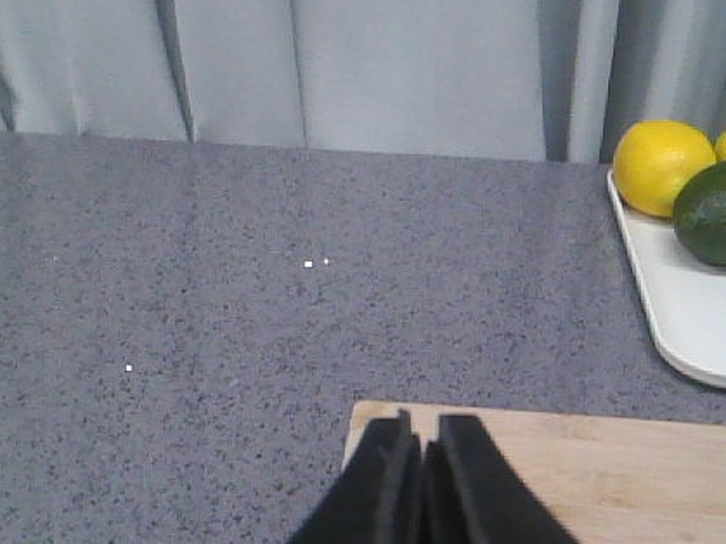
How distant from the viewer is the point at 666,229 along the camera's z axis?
563 millimetres

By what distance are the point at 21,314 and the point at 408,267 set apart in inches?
8.58

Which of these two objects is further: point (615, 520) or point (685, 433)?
point (685, 433)

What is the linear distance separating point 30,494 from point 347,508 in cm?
30.8

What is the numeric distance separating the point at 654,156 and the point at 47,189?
0.41 meters

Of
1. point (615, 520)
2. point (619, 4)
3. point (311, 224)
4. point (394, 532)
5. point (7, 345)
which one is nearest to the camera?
point (394, 532)

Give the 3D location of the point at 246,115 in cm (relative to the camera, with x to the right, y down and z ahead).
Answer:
(-9.0, -12.2, 66.9)

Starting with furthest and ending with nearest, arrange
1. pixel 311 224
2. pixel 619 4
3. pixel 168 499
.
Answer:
1. pixel 619 4
2. pixel 311 224
3. pixel 168 499

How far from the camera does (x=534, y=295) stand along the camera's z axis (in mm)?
495

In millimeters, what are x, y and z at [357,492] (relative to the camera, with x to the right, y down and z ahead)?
(-1, 25, 95)

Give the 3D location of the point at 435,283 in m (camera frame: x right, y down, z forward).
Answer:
(0.044, 0.007, 0.508)

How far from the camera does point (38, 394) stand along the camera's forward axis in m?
0.42

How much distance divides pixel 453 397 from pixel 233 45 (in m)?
0.35

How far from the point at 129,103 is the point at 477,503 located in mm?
626

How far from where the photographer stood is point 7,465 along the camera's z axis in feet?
1.23

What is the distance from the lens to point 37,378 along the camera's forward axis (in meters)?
0.42

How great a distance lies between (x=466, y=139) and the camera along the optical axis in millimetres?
671

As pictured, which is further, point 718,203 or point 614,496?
point 718,203

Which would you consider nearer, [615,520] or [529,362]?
[615,520]

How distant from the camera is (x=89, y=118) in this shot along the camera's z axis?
26.62 inches

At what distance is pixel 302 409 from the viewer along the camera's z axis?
405 mm

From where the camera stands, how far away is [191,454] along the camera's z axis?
14.96 inches

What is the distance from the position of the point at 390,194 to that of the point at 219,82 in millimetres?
161
